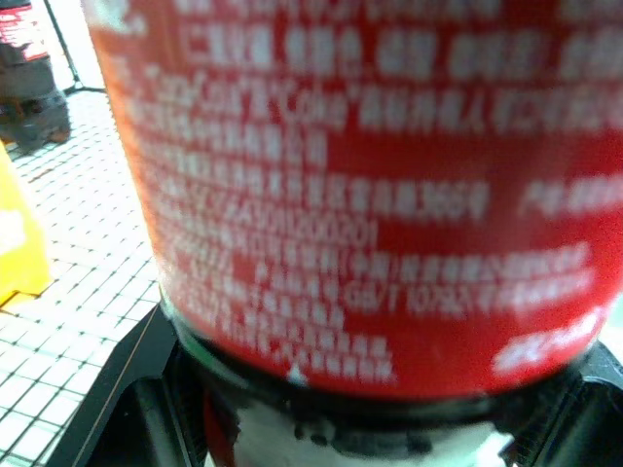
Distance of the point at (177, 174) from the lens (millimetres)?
46 mm
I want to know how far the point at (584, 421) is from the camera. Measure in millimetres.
60 mm
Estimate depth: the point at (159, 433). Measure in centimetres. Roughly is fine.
6 cm
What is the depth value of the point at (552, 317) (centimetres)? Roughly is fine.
5 cm
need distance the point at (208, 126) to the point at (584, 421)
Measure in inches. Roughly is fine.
3 in
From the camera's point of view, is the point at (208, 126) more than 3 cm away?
yes
